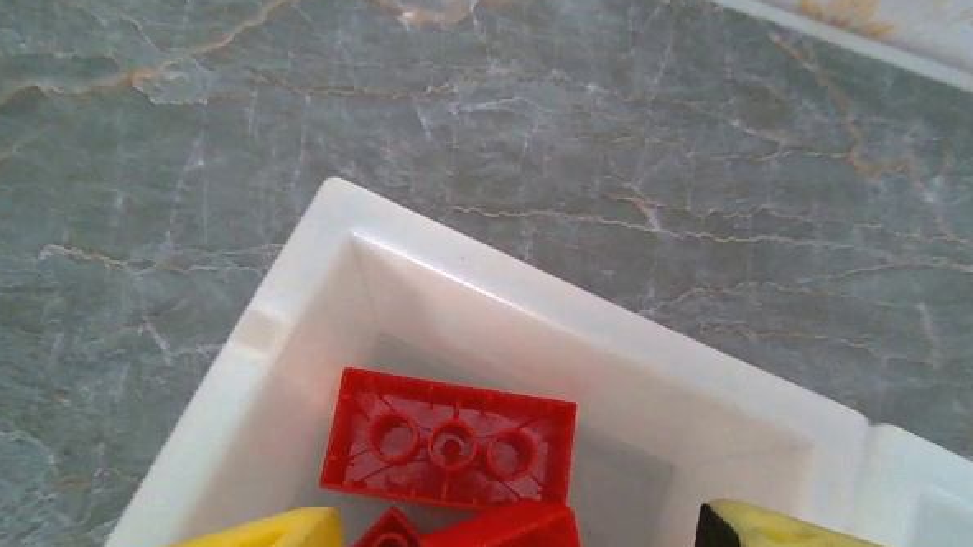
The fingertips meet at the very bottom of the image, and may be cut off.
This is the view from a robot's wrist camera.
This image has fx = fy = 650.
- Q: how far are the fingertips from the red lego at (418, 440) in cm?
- 7.8 centimetres
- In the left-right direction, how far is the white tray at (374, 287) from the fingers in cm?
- left 3.2 centimetres
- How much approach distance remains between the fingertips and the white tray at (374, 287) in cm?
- 6.5 centimetres
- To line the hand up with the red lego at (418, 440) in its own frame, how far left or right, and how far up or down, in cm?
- left 2.4 centimetres, then down 3.5 centimetres
